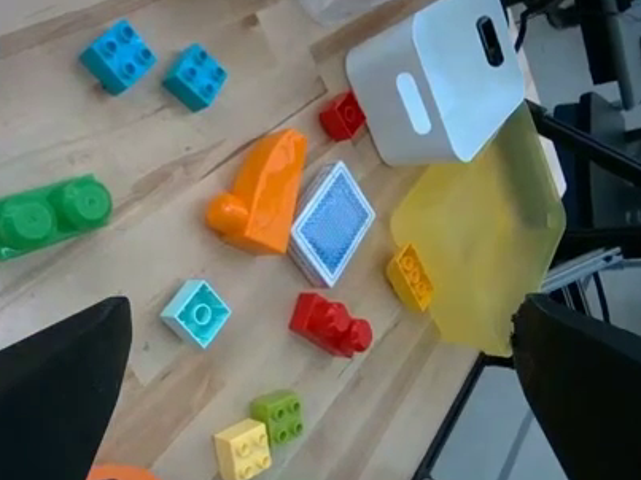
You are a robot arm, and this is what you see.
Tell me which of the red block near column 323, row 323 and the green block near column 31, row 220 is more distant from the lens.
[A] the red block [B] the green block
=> [A]
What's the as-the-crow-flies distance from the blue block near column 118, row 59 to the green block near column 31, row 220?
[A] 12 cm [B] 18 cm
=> [A]
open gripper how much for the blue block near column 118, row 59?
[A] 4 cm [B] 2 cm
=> [A]
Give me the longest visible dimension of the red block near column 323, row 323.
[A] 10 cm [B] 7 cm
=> [B]
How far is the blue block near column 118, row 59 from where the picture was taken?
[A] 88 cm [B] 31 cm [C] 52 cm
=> [B]
